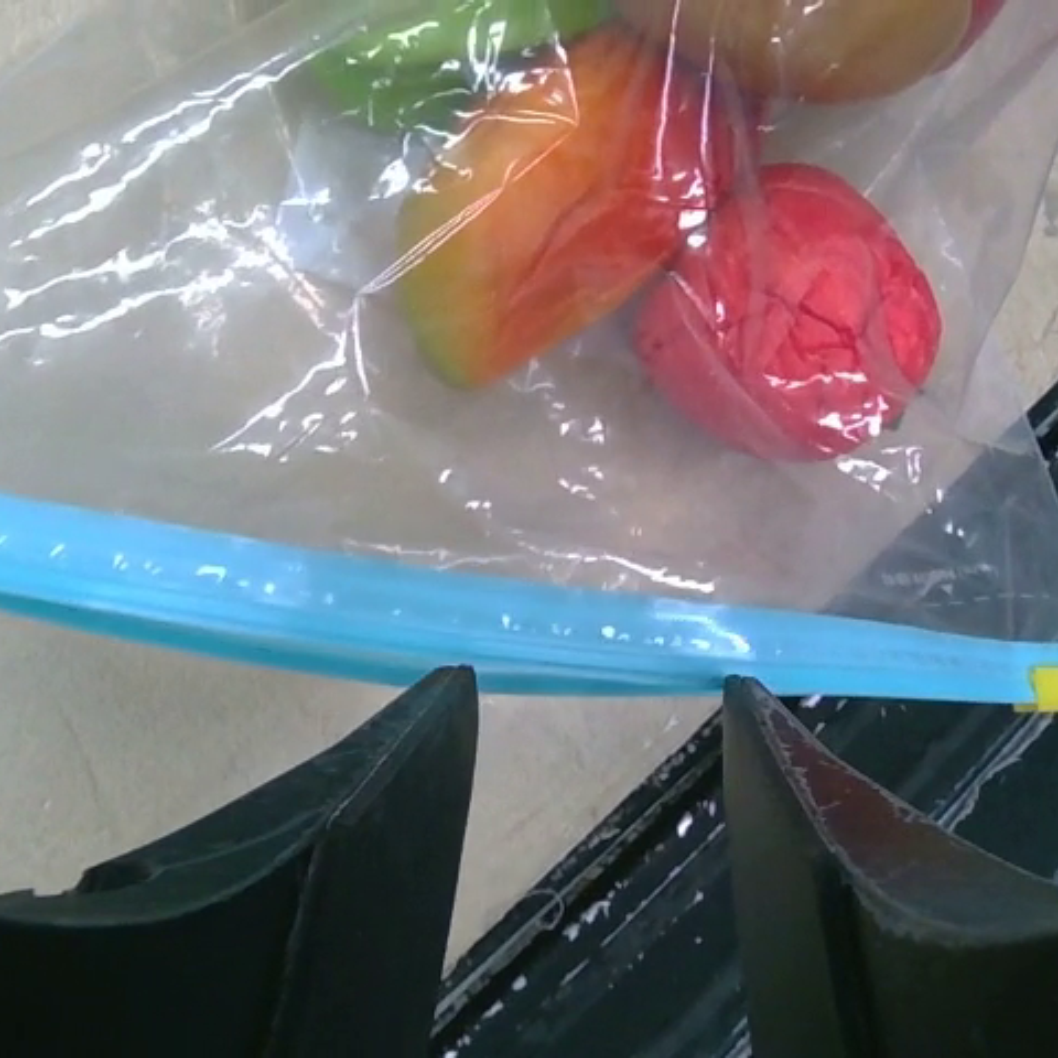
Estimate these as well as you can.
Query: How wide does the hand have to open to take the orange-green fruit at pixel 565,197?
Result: 0.05 m.
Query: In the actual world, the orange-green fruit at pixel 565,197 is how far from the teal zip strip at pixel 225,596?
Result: 0.11 m.
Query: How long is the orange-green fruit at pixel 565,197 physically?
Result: 0.08 m.
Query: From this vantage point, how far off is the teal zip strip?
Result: 0.13 m.
